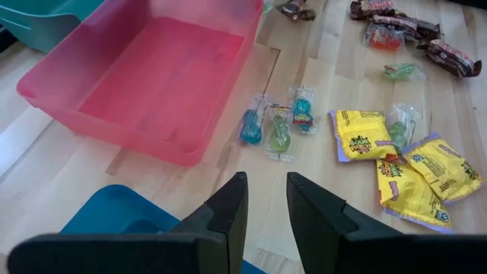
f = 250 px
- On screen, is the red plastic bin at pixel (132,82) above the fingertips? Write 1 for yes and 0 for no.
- 1
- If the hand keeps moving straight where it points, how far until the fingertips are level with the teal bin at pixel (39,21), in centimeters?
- 20.0 cm
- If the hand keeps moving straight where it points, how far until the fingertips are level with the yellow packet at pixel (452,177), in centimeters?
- 14.6 cm
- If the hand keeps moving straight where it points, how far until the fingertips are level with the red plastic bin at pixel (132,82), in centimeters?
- 23.6 cm
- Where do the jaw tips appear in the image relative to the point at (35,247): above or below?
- above
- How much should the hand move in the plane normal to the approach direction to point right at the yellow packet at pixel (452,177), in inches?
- right 8.7 in, then down 3.1 in
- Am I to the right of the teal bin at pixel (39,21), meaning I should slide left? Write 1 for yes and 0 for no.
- 1
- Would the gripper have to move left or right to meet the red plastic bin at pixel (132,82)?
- left
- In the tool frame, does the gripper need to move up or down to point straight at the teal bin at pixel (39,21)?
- up
